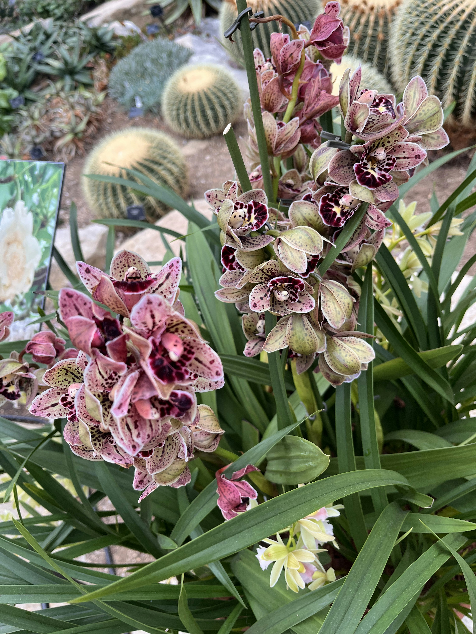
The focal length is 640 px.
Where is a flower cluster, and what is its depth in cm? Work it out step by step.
Pixel: (316, 225)
Endpoints: (268, 352), (414, 79)
Apparent span = √((414 - 268)² + (352 - 79)²) = 310 px
Actual span ≈ 25.0 cm
Depth = focal length × actual span / apparent span = 640 × 25.0 / 310 = 51.6 cm
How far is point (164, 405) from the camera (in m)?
0.417
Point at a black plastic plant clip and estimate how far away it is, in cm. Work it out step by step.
Pixel: (238, 22)
Endpoints: (224, 35), (263, 11)
Apparent span = √((263 - 224)² + (35 - 11)²) = 46 px
Actual span ≈ 3.6 cm
Depth = focal length × actual span / apparent span = 640 × 3.6 / 46 = 50.1 cm
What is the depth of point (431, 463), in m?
0.603
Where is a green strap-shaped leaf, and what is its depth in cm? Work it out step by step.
Pixel: (254, 526)
Endpoints: (77, 600), (396, 473)
Apparent span = √((396 - 77)² + (600 - 473)²) = 343 px
Actual span ≈ 26.1 cm
Depth = focal length × actual span / apparent span = 640 × 26.1 / 343 = 48.7 cm
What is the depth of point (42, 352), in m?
0.569
